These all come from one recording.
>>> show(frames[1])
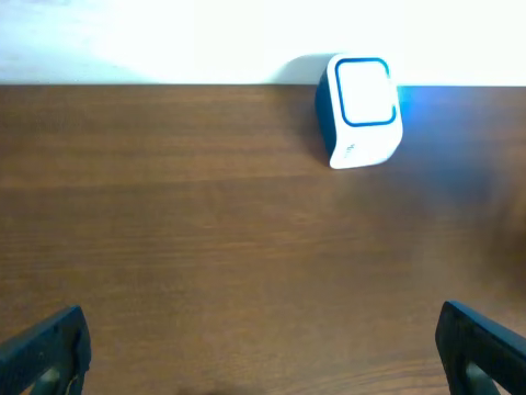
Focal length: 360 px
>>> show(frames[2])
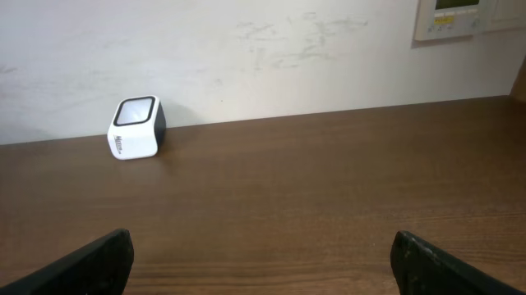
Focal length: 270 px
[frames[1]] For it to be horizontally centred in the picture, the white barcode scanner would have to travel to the left.
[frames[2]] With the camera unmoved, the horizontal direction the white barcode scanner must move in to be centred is right.
